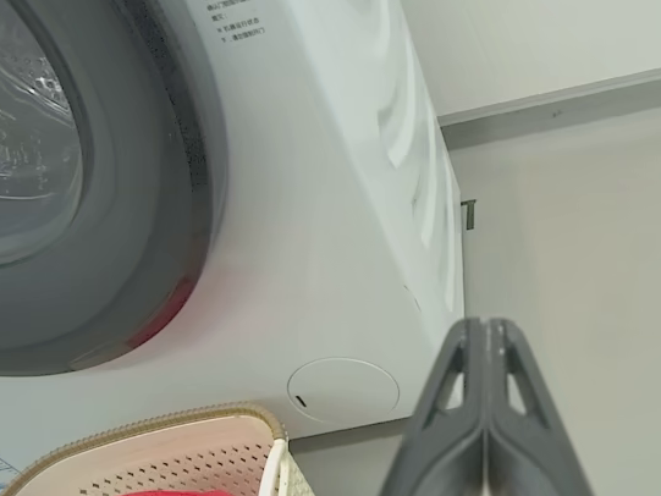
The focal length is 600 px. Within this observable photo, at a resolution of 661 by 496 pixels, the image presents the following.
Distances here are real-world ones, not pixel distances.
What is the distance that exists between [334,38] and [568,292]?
1.404 ft

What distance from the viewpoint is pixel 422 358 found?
54.2cm

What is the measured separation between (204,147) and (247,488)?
0.36 meters

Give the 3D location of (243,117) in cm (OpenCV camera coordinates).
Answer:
(-5.5, -8.5, 41.8)

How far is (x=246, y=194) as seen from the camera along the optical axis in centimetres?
45.6

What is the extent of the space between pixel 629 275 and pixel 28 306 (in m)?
0.61

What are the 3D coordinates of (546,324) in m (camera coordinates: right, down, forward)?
(0.249, 0.089, 0.665)

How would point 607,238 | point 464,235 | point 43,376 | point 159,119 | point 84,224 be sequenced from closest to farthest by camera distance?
1. point 159,119
2. point 84,224
3. point 43,376
4. point 607,238
5. point 464,235

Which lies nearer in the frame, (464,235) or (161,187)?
(161,187)

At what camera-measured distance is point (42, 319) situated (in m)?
0.52

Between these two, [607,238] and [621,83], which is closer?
[607,238]

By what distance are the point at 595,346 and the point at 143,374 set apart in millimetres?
455

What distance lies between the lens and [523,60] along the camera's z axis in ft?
3.06

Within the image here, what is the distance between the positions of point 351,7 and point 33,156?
0.897 feet

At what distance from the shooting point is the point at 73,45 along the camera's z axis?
38.3 cm

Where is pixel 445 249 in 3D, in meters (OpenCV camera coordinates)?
(0.129, 0.002, 0.672)

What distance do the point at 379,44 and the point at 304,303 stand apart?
0.25m

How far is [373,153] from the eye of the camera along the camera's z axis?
0.47 m

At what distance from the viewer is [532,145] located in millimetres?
994

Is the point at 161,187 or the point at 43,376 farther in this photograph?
the point at 43,376

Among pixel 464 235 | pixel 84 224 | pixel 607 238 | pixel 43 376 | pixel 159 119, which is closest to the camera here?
pixel 159 119

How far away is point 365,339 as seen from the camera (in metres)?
0.54

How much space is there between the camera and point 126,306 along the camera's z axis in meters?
0.48
